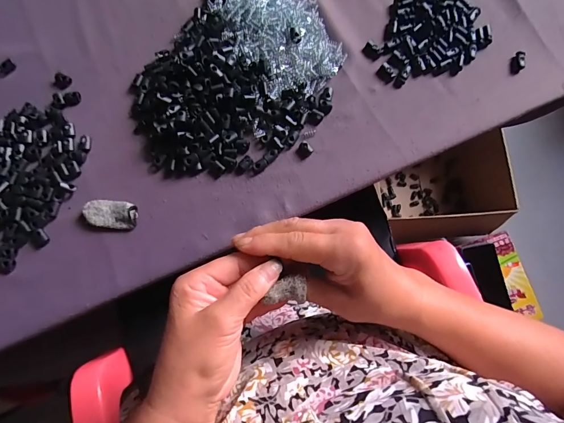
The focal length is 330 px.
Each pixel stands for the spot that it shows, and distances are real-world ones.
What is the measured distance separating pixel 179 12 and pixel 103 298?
32.8 centimetres

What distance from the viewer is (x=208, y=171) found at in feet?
1.135

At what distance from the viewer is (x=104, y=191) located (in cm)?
34.2

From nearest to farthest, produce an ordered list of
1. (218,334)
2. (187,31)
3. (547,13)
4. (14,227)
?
(218,334), (14,227), (187,31), (547,13)

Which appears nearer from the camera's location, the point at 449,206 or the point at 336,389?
the point at 336,389

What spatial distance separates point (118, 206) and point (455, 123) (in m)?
0.372

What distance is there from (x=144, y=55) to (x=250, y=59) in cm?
12.7

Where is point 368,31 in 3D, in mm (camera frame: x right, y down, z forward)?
(103, -213, 391)

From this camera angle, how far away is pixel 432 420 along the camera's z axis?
17.5 centimetres

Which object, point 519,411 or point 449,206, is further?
point 449,206

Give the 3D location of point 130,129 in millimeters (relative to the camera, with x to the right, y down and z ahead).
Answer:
(-163, -89, 357)

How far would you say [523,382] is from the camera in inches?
10.96

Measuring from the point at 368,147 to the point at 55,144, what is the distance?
0.334 metres

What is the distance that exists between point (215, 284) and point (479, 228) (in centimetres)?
76.8

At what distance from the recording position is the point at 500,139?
2.493ft

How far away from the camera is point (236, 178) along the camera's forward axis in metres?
0.348

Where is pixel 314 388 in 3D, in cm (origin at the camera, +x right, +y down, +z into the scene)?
(2.4, 13.5, 25.1)

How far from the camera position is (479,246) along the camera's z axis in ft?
2.452

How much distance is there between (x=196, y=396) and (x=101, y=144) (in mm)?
274

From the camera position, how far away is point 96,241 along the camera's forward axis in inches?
13.04

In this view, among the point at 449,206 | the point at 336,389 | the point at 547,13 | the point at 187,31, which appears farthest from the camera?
the point at 449,206

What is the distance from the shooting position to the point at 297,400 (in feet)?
0.811

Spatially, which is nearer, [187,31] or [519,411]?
[519,411]
